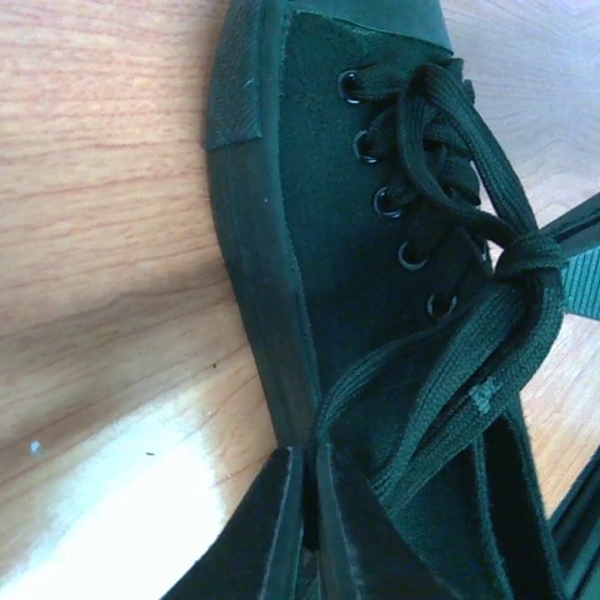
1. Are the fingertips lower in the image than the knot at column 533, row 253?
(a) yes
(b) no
(a)
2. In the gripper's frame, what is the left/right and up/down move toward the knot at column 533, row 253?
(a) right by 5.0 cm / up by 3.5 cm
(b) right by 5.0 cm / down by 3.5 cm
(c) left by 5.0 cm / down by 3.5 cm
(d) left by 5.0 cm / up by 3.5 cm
(a)
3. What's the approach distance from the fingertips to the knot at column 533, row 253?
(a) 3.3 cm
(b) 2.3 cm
(a)
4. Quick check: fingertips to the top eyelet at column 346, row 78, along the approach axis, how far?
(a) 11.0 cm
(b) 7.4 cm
(b)
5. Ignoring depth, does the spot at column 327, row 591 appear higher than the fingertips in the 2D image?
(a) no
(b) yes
(a)
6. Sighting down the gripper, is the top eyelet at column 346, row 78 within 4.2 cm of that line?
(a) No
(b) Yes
(a)
